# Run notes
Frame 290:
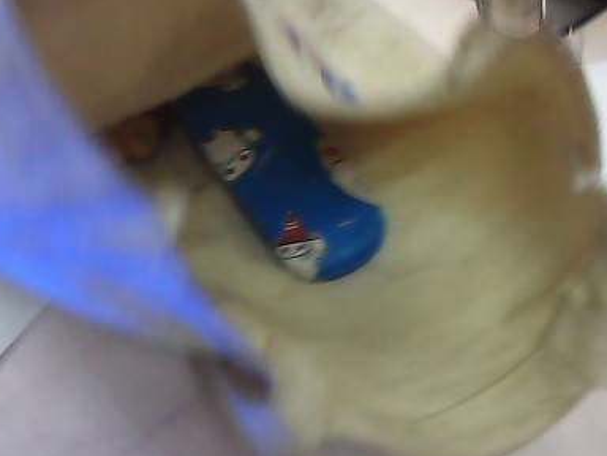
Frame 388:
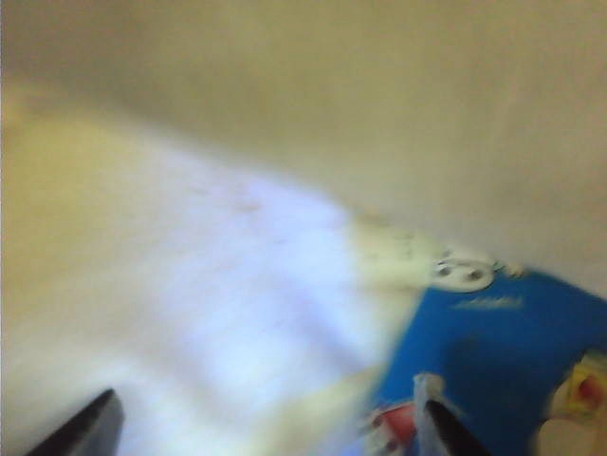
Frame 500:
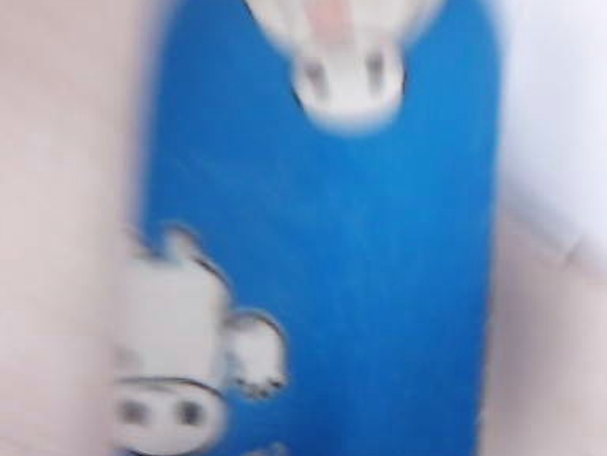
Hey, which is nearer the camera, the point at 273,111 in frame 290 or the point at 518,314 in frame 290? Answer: point at 518,314 in frame 290
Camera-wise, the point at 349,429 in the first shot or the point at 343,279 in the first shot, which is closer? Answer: point at 349,429 in the first shot
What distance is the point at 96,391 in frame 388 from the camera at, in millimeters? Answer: 189
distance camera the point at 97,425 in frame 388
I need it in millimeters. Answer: 84
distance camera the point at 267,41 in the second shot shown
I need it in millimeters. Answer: 209
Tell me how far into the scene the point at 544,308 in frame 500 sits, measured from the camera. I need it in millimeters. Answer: 143
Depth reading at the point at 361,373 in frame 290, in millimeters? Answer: 324
